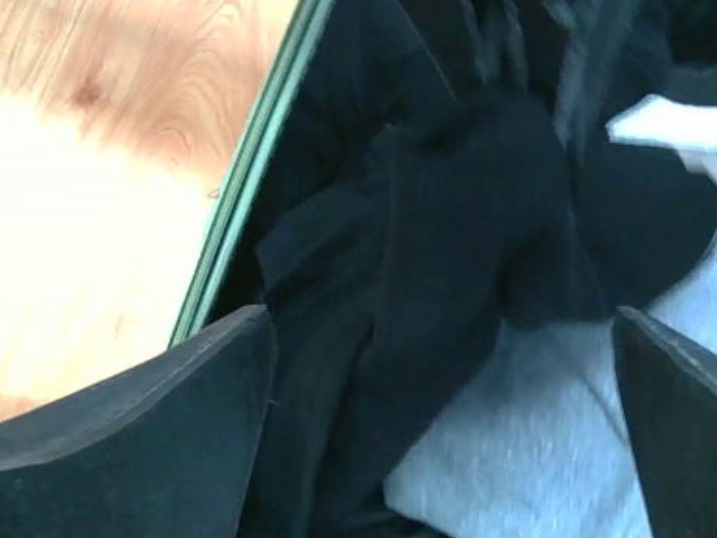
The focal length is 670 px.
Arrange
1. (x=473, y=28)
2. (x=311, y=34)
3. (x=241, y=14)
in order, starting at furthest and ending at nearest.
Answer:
(x=241, y=14), (x=311, y=34), (x=473, y=28)

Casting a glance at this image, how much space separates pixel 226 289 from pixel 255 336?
0.12m

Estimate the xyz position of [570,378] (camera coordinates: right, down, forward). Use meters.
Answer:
(0.092, 0.048, 0.281)

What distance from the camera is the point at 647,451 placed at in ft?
0.40

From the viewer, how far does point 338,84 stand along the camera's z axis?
1.067 feet

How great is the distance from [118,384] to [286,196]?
0.21 metres

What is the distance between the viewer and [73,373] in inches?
13.85

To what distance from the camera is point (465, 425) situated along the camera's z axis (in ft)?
0.96

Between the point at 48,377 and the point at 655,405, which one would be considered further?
the point at 48,377

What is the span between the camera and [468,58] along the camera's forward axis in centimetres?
14.3

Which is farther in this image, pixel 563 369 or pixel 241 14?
pixel 241 14

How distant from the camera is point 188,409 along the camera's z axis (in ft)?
0.35

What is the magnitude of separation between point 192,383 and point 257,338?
3.3 centimetres

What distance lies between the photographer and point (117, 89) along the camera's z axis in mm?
384

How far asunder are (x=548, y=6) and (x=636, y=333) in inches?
2.60

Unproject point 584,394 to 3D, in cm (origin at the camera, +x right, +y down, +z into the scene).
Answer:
(9.7, 5.4, 27.8)

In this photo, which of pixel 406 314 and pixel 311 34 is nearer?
pixel 406 314

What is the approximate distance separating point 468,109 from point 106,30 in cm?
30.8

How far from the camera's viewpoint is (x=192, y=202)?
0.38m

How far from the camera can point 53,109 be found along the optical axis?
37.8cm

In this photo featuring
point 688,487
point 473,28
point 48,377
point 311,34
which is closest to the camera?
point 688,487

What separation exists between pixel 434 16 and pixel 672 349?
8.0 centimetres

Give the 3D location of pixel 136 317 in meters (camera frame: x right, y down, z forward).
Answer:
(-0.112, 0.025, 0.361)
